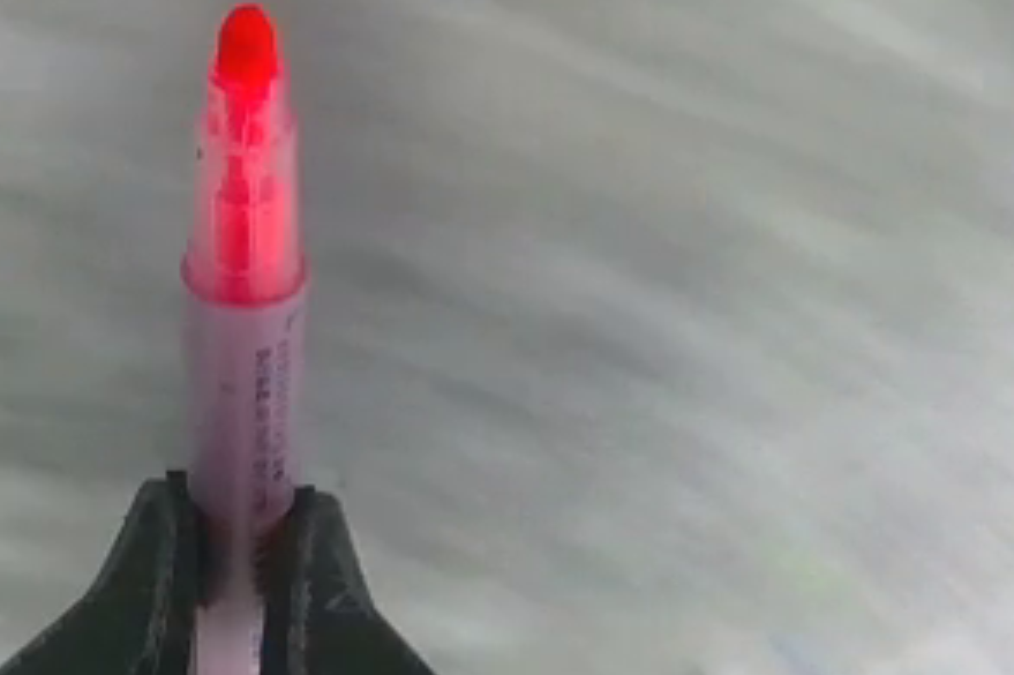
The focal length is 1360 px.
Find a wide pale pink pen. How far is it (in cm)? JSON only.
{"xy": [243, 271], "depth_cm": 11.3}
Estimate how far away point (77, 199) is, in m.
0.13
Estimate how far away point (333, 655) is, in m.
0.10
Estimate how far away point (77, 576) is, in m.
0.17
